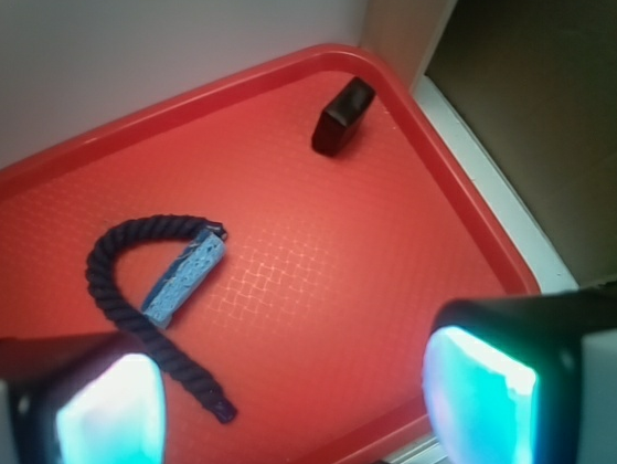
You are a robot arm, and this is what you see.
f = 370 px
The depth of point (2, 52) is 20.1 centimeters.
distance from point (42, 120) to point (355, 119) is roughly 23.3 centimeters
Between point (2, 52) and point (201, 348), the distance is 23.0 centimeters.
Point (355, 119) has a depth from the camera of 25.9 centimeters.
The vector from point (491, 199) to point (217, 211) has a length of 21.8 centimeters.
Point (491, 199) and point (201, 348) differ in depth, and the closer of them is point (201, 348).
